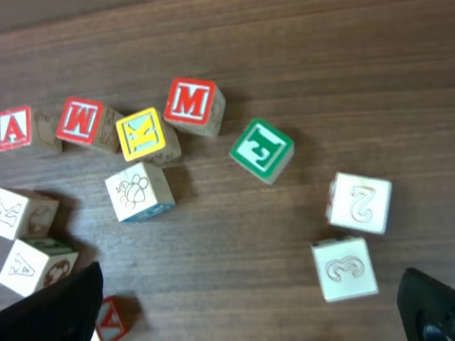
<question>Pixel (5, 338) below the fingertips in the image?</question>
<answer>yes</answer>
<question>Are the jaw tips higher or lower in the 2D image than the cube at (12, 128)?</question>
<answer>lower</answer>
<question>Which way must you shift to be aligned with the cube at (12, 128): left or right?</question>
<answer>left</answer>
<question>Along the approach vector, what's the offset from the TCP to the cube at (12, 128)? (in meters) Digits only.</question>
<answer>0.142</answer>
